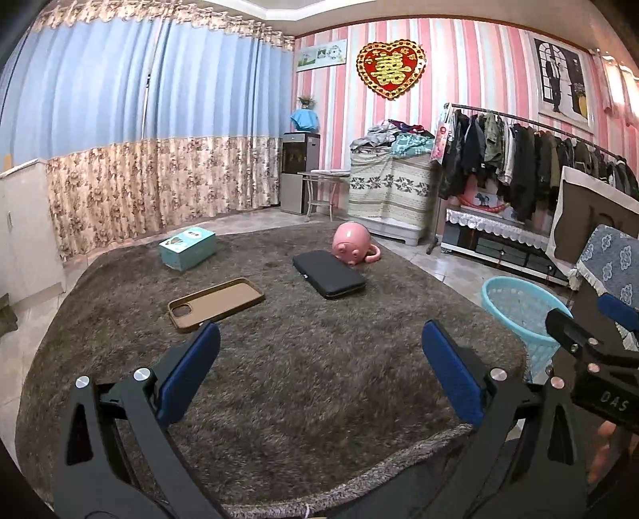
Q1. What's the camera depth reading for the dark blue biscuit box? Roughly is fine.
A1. I can't answer that: there isn't a dark blue biscuit box in the photo.

Q2. Locate a pink pig-shaped mug with one point.
A2. (x=354, y=244)

Q3. Depth estimate for point (x=153, y=128), please. Roughly is fine.
A3. 1.7 m

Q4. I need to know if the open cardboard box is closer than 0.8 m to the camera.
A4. I can't find the open cardboard box in this picture.

Q5. Is point (x=293, y=219) less than 5.1 m from the camera?
A5. yes

Q6. Find a brown phone case. Give the pixel, then the depth in m.
A6. (x=216, y=304), 0.3 m

Q7. Can you tell how far the black case is from the camera? Roughly is fine.
A7. 0.4 m

